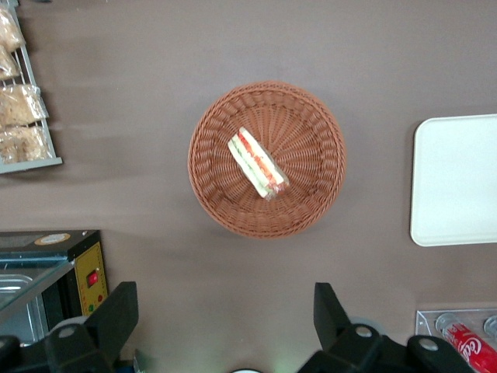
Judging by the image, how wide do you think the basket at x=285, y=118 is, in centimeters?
28.9 centimeters.

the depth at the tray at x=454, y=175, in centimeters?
61.1 centimeters.

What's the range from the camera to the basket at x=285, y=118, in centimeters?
58.4 centimeters.

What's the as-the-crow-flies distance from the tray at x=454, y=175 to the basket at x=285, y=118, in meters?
0.367 meters.

